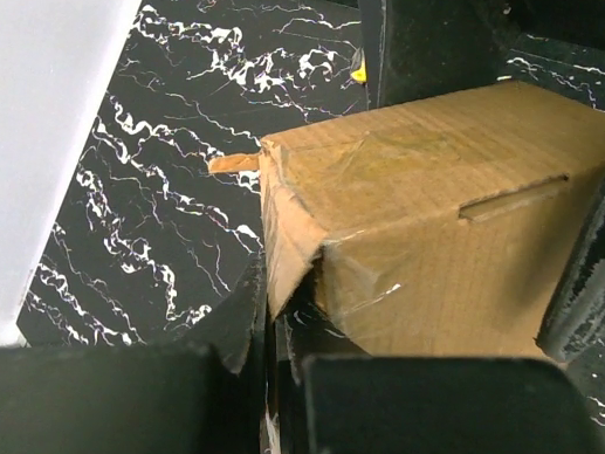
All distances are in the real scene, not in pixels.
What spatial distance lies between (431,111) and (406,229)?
0.175 feet

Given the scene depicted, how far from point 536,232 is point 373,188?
4.1 cm

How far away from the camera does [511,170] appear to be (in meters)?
0.106

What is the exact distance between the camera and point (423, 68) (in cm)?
13.7

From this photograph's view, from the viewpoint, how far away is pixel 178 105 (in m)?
0.551

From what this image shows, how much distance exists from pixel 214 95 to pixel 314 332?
1.568 ft

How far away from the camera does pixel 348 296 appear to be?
0.318ft

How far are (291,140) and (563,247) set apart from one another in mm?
74

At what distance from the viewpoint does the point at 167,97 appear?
563 millimetres

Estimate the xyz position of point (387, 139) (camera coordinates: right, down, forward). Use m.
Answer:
(0.022, -0.023, 0.120)

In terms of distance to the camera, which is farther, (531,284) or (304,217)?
(531,284)

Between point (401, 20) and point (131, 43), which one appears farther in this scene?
point (131, 43)

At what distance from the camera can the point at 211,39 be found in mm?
532

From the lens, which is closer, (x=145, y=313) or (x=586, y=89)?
(x=586, y=89)

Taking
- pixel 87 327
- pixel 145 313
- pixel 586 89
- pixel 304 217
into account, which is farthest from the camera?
pixel 87 327

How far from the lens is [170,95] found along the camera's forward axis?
0.561 metres

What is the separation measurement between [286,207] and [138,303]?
1.649 ft

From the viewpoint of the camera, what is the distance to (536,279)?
0.119 meters

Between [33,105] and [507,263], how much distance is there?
2.117 ft

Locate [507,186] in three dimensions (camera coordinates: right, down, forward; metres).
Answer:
(0.045, -0.009, 0.101)

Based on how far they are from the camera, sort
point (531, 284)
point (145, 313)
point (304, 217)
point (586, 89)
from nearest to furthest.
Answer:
point (304, 217), point (531, 284), point (586, 89), point (145, 313)

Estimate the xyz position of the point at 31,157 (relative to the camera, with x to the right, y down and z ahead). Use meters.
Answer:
(-0.379, -0.097, 0.612)

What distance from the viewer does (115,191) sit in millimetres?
602
